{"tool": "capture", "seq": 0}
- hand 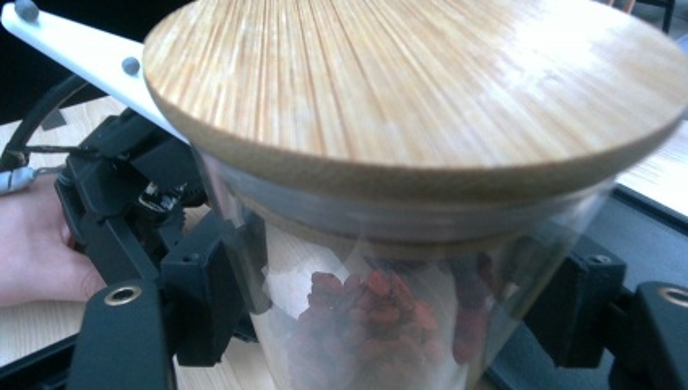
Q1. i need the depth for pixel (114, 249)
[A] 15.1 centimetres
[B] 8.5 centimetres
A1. A

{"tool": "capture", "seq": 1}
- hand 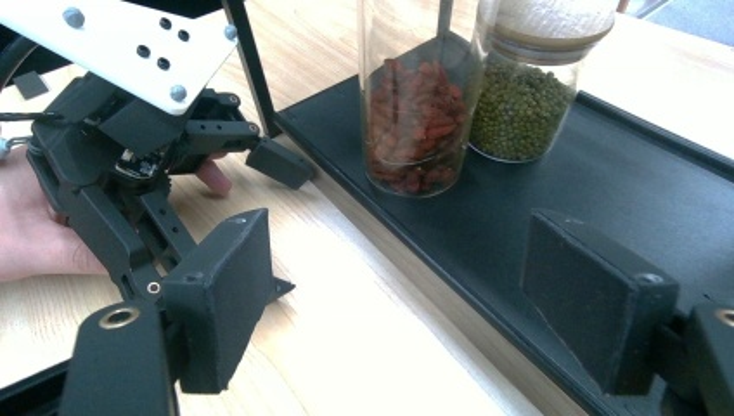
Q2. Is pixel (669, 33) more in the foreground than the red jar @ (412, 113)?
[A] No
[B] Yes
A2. A

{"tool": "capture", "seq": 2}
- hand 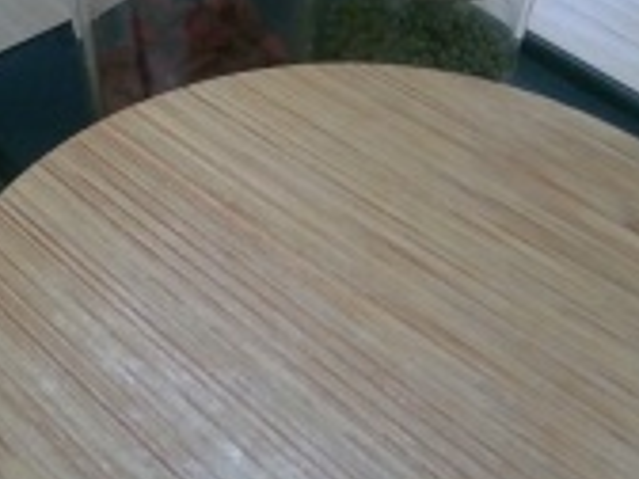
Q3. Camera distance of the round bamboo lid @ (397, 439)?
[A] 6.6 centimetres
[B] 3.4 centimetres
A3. A

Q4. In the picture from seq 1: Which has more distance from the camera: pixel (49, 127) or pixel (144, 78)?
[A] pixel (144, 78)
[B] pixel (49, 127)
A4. B

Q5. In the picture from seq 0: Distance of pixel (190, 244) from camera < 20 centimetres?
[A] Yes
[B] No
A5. A

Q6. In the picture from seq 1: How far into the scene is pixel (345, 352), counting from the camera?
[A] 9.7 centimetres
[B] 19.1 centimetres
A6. B

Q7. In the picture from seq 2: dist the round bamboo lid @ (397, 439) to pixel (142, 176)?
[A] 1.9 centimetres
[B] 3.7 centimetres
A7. B

